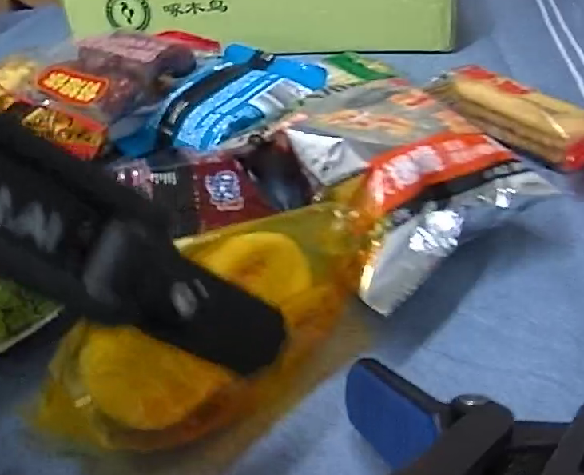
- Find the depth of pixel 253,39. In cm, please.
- Approx. 39.7 centimeters.
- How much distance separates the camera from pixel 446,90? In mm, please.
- Approx. 287 millimeters.
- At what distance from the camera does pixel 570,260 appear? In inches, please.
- Approx. 8.4 inches.
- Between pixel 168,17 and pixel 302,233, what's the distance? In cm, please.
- Approx. 28.6 centimeters.
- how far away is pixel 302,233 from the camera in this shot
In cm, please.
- Approx. 16.9 centimeters.
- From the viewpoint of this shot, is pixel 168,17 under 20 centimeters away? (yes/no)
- No.
